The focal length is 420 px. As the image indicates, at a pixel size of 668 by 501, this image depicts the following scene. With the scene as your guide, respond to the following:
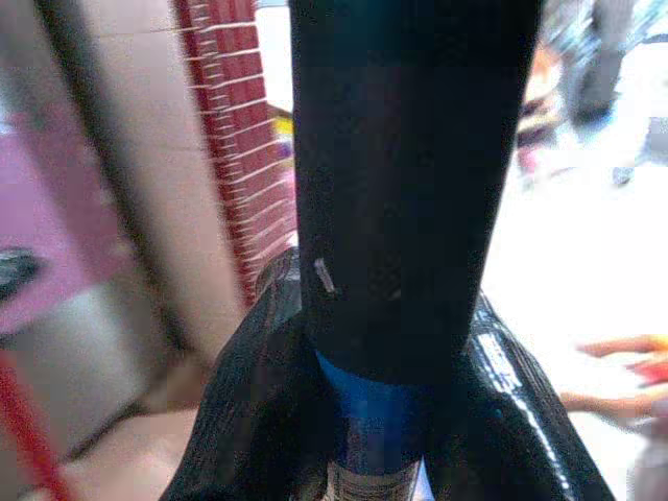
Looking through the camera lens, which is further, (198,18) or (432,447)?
(198,18)

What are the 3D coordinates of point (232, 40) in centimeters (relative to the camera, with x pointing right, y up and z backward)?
(-18.4, 37.6, -77.1)

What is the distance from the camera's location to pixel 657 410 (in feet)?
3.055

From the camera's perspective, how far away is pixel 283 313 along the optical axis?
65 millimetres

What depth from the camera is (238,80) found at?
0.802m

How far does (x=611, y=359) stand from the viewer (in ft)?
3.650

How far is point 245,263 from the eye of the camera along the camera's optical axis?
3.042 ft

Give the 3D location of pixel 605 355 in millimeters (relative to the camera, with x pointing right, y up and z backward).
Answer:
(716, -286, -1104)

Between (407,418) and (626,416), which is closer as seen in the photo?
(407,418)

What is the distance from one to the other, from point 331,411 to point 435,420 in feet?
0.052

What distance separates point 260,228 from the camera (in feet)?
3.027

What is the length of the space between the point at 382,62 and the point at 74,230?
1.009 m

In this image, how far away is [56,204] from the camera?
0.865m

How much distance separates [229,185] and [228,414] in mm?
821

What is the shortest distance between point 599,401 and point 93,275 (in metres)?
1.206

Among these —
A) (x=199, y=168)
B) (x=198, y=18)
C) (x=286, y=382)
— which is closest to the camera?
(x=286, y=382)

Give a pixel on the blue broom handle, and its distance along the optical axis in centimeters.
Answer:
(379,444), 6.6 centimeters

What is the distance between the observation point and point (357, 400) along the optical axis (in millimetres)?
61
